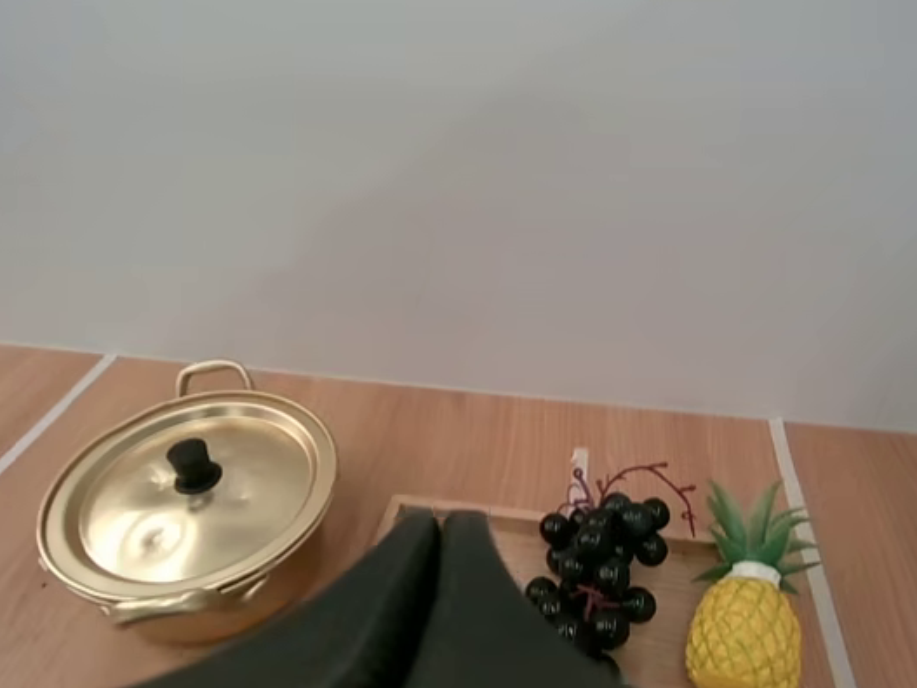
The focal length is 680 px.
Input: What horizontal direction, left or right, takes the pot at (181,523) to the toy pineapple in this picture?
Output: right
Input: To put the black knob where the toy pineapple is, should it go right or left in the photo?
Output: right
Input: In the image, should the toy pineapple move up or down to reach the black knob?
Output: up
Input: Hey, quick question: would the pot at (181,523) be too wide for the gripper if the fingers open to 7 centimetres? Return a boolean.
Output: true
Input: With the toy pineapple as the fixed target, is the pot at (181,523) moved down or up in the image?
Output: down
